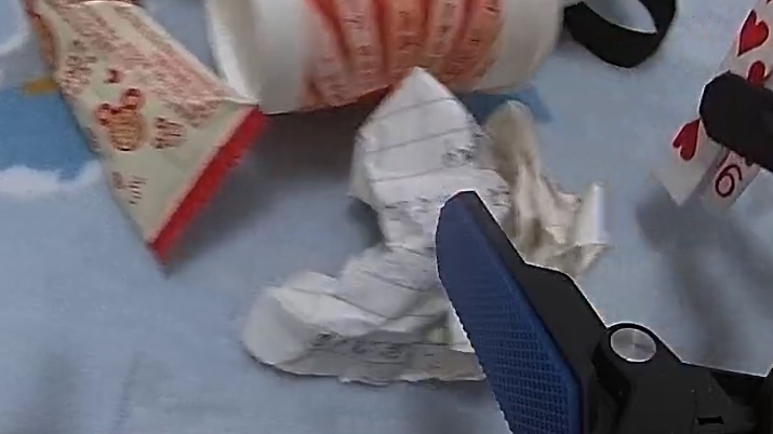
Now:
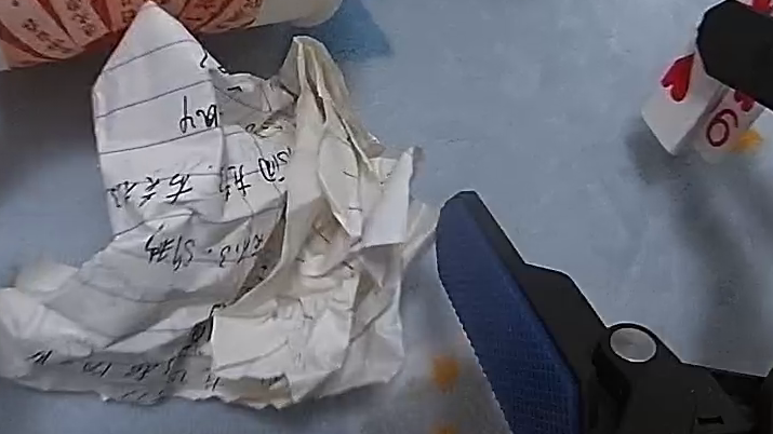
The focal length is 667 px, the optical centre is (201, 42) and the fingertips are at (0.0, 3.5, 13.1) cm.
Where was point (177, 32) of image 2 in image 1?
[441, 91]
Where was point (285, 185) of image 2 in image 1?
[509, 208]
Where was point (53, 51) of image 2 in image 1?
[334, 99]
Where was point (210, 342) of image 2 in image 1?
[446, 329]
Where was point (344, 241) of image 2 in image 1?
[549, 247]
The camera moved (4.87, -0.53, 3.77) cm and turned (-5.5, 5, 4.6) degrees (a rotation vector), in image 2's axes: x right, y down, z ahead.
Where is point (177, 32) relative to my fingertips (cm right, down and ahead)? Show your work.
Same point in image 1: (441, 91)
Lens distortion: too large to triangulate
Depth by eye ≈ 11.7 cm
Right of the camera = (x − centre x) × depth / focal length = (177 − 201) × 11.7 / 667 = -0.4 cm
Down from the camera = (y − centre y) × depth / focal length = (32 − 42) × 11.7 / 667 = -0.2 cm
From the fingertips = (right, down, depth) − fingertips = (-0.4, -0.2, 11.7) − (0.0, 3.5, 13.1) = (-0.4, -3.7, -1.4) cm
If I closed now, would that point be between the fingertips? no
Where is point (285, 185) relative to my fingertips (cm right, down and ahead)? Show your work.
Same point in image 1: (509, 208)
Lens distortion: too large to triangulate
Depth by eye ≈ 11.3 cm
Right of the camera = (x − centre x) × depth / focal length = (285 − 201) × 11.3 / 667 = 1.4 cm
Down from the camera = (y − centre y) × depth / focal length = (185 − 42) × 11.3 / 667 = 2.4 cm
From the fingertips = (right, down, depth) − fingertips = (1.4, 2.4, 11.3) − (0.0, 3.5, 13.1) = (1.4, -1.1, -1.8) cm
If I closed now, would that point be between the fingertips? maybe
